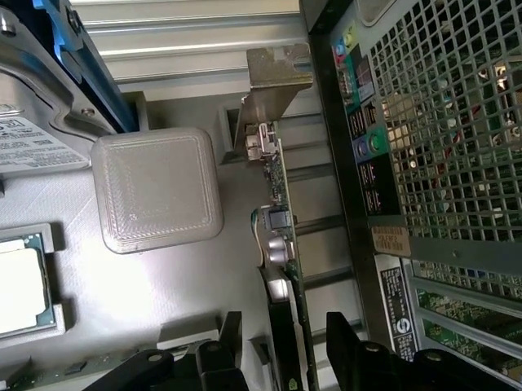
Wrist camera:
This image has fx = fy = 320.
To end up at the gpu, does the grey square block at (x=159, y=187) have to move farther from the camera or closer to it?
farther

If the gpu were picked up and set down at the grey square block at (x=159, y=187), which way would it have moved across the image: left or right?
left

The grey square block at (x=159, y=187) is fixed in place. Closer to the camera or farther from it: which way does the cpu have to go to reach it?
closer

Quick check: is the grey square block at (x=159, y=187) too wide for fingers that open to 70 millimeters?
no

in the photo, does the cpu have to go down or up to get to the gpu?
up

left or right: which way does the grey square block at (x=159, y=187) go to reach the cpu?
left

